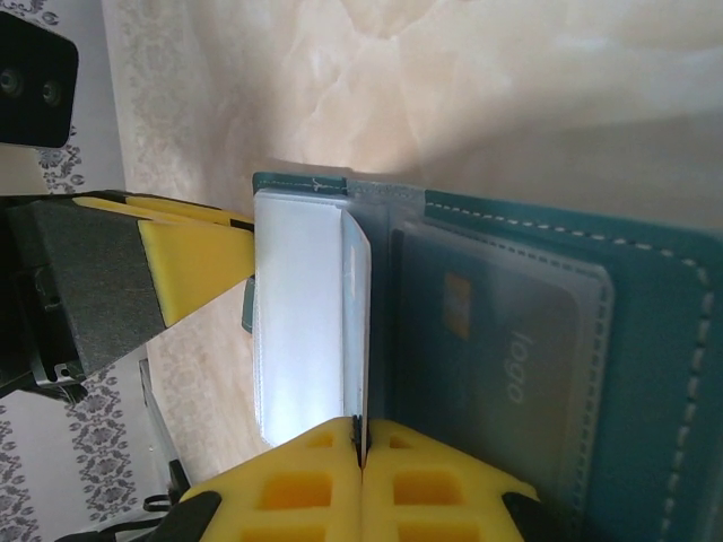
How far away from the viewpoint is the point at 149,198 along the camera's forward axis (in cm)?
18.6

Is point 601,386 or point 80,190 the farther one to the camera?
point 80,190

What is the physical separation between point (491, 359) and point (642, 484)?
30 mm

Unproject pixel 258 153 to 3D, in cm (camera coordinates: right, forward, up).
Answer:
(-4.2, 17.9, 5.0)

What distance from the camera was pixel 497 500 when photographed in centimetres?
6.1

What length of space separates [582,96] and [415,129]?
0.040 meters

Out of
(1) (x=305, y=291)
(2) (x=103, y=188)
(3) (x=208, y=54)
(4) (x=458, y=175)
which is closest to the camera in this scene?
(4) (x=458, y=175)

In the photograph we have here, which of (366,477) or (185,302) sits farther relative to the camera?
(185,302)

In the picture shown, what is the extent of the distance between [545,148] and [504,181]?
0.033 feet

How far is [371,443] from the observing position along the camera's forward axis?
79 mm

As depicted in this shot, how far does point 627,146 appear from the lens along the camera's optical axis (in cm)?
6.6

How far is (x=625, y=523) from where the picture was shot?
6.3 centimetres

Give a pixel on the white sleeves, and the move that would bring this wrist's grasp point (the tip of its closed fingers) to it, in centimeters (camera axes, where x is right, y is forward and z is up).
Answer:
(296, 316), offset (-2.1, 4.8, 2.2)

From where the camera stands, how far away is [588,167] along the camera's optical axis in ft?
0.235

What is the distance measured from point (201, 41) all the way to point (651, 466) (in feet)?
0.780

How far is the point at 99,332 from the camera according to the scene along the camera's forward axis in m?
0.144

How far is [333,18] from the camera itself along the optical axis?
122 millimetres

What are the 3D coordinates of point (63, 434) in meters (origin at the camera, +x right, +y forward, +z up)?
(-0.435, 0.641, -0.231)
